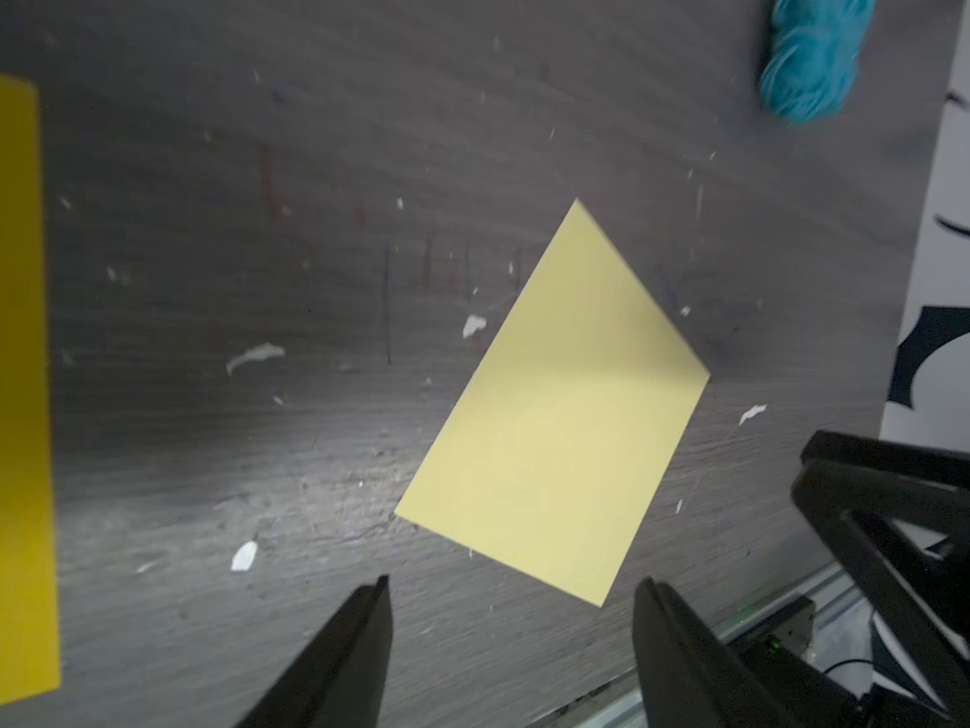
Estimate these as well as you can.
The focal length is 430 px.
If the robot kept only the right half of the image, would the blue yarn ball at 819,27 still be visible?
yes

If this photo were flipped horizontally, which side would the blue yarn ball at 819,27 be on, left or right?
left

